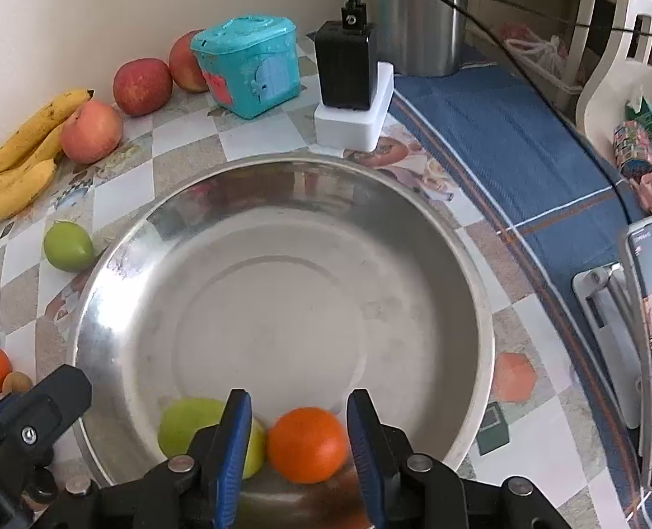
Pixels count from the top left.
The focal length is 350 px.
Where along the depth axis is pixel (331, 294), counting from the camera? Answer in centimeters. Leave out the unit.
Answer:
20.3
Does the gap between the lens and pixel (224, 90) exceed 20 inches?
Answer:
No
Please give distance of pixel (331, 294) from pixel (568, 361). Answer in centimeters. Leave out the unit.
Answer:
15.7
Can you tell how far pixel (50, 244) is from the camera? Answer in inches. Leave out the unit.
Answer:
8.2
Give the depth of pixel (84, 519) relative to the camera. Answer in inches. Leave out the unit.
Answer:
1.8
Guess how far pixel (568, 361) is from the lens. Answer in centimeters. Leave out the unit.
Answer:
16.8
